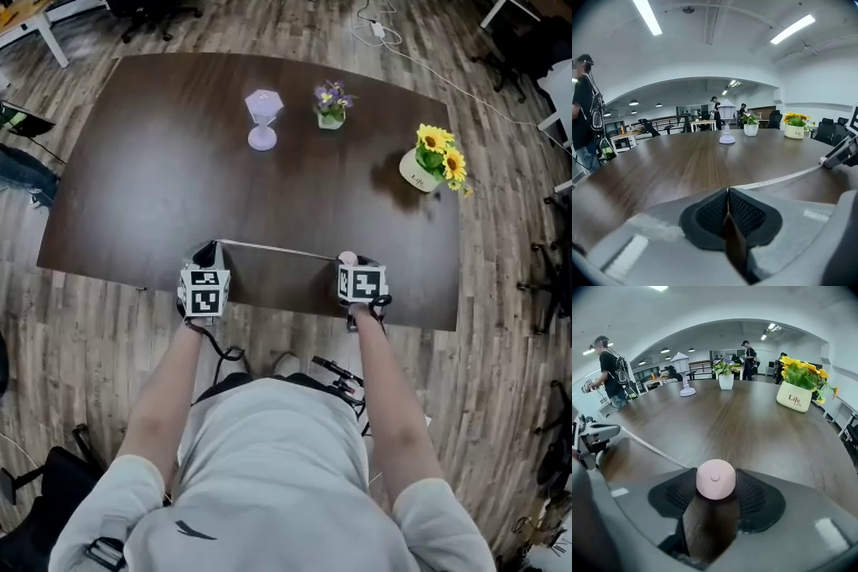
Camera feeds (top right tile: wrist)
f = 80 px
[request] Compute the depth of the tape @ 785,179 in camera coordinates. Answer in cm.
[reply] 12.6
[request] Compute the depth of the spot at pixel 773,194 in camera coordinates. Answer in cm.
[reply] 11.2
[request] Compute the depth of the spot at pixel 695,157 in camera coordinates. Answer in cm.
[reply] 25.2
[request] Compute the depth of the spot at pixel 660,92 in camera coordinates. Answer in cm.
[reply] 398.7
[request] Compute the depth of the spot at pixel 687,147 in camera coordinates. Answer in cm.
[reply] 35.1
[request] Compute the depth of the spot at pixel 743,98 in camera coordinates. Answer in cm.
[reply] 481.4
